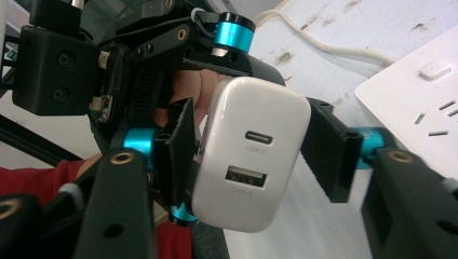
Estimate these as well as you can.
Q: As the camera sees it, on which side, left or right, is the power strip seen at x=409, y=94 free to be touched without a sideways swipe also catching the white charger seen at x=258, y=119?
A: right
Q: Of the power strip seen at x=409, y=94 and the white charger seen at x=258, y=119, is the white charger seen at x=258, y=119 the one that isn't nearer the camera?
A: no
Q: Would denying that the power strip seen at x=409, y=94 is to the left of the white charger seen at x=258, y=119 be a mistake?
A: no
